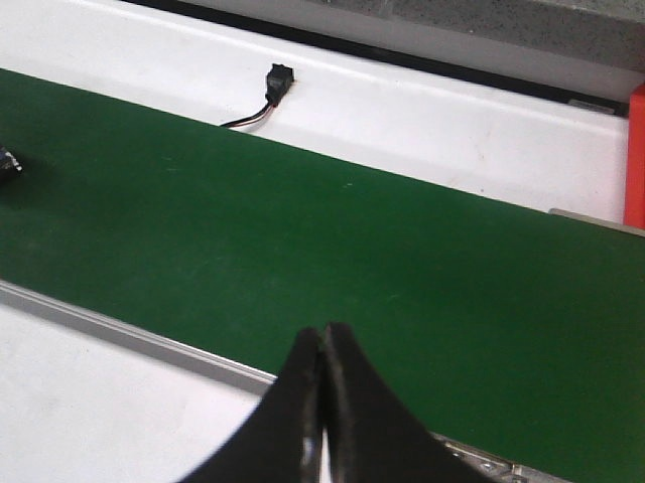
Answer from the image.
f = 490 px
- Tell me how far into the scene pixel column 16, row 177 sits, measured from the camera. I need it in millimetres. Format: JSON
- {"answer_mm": 329}
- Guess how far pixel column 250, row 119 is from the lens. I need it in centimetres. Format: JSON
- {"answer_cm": 43.5}
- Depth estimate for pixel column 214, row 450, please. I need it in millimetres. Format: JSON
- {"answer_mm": 308}
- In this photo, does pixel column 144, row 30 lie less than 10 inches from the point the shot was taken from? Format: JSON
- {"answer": false}
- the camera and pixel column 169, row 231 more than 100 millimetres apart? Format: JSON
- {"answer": true}
